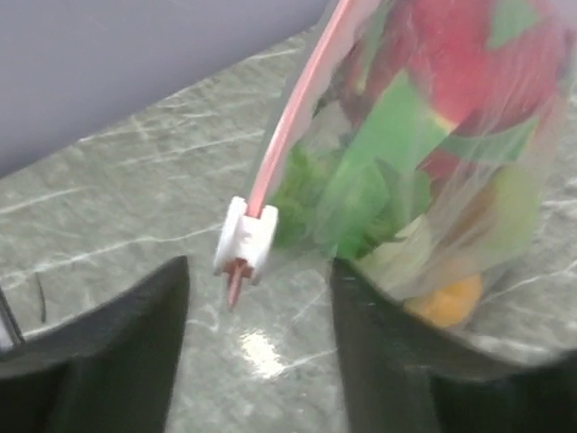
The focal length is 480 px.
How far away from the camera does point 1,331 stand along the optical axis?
35.8cm

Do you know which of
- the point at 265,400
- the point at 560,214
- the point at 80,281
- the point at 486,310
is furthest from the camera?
the point at 560,214

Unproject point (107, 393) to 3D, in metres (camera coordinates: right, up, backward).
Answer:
(-0.030, -0.029, -0.078)

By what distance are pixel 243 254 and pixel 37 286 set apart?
32.8cm

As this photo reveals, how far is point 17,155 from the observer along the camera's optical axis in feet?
1.602

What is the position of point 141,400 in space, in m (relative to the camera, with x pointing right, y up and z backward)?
(-0.030, -0.037, -0.097)

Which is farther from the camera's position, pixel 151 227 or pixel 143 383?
pixel 151 227

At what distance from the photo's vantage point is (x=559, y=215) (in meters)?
0.412

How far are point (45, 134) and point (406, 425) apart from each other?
52.0 cm

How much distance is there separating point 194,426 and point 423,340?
27.1 centimetres

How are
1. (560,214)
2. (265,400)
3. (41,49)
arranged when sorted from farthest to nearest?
(41,49) > (560,214) > (265,400)

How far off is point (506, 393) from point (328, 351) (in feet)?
1.027

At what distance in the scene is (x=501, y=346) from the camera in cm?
34.3

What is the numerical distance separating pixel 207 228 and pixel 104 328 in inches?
12.79

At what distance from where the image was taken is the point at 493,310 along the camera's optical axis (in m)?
0.360

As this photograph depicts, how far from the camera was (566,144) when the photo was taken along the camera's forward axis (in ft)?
1.519

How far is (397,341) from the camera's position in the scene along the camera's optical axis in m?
0.085

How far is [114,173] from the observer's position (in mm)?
456

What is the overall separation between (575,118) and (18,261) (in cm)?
53.8

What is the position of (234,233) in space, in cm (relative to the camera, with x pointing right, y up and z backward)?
(-1.4, -0.4, -12.0)

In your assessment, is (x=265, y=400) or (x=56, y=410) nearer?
(x=56, y=410)

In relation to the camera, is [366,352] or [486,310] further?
[486,310]

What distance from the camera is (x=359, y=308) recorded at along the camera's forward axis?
10.3 centimetres
